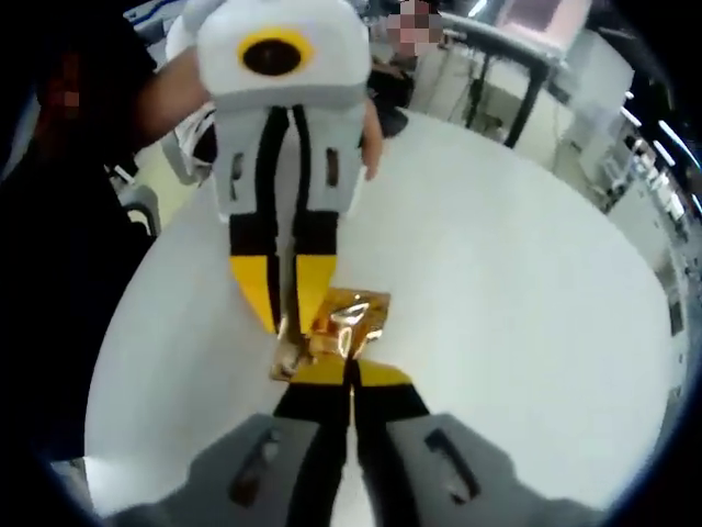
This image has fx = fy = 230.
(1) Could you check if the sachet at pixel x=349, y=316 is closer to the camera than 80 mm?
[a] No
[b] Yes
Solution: [a]
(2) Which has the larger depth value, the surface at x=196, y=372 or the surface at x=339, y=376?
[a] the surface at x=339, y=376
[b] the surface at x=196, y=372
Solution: [b]
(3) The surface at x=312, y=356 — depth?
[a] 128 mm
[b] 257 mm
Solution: [a]
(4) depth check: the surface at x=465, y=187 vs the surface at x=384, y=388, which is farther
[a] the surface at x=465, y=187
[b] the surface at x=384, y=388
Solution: [a]
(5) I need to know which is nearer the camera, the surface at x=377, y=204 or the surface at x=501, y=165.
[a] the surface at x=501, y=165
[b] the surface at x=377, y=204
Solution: [b]
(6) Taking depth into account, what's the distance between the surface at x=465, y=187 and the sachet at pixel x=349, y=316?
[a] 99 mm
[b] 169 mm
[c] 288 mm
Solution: [b]
